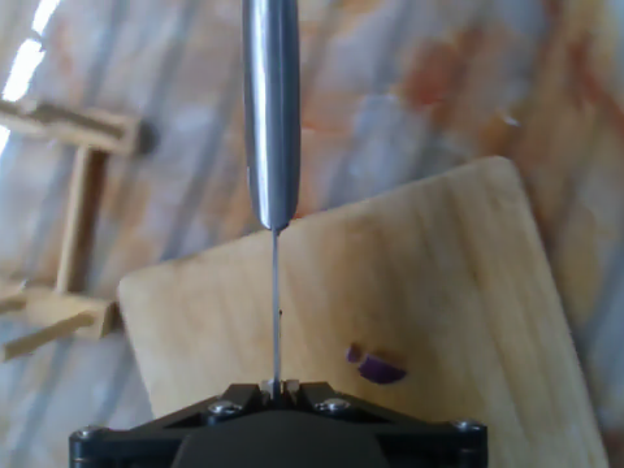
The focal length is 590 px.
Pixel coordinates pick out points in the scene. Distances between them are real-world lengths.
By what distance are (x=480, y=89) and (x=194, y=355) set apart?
0.732ft

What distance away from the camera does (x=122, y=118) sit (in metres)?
0.343

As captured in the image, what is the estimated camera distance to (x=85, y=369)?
0.358 m

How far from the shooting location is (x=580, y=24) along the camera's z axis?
33.4cm

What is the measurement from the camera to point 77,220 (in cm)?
34.7

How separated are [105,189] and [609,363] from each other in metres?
0.310

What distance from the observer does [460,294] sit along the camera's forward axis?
32.7cm

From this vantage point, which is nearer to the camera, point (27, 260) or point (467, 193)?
point (467, 193)

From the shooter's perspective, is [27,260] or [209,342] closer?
[209,342]

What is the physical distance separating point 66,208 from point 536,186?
27.7 cm

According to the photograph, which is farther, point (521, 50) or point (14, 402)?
point (14, 402)

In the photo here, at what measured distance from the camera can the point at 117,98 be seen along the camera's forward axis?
0.349 metres

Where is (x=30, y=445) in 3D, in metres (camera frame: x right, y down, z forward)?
(-0.175, 0.131, 0.362)

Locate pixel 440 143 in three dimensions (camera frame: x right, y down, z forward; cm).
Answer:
(7.4, -5.2, 34.1)

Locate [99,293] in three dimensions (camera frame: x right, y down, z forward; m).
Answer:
(-0.130, 0.036, 0.355)

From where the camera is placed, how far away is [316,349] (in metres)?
0.332

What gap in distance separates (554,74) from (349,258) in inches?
6.09

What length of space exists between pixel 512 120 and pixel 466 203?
5.8 centimetres

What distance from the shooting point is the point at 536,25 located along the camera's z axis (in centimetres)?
33.5

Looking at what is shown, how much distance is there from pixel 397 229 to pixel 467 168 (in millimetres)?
50

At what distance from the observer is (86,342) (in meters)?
0.357
